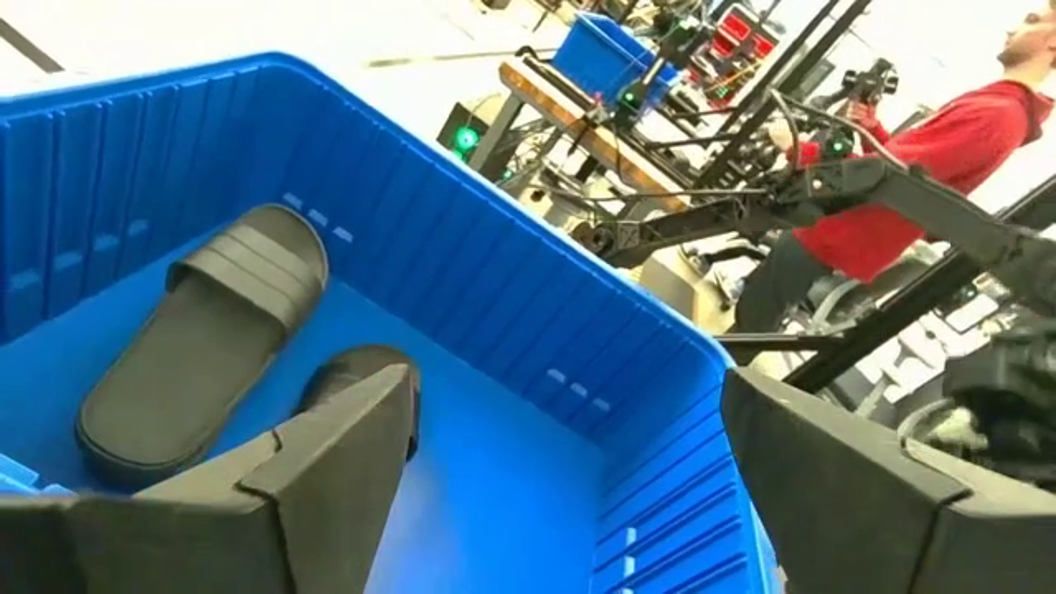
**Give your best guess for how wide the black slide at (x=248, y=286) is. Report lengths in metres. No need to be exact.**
It's about 0.09 metres across.

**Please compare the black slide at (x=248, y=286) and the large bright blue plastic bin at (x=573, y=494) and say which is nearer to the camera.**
the black slide

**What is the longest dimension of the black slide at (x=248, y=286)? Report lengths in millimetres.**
Maybe 235 millimetres.

